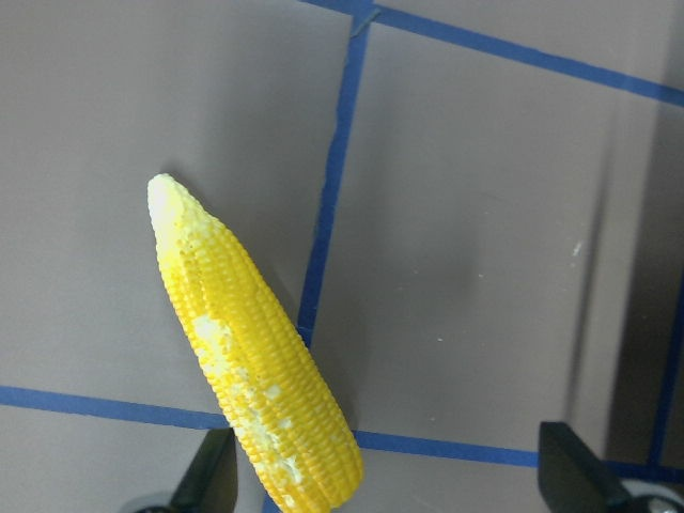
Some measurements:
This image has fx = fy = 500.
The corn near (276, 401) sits 85 millimeters from the gripper's fingertips.
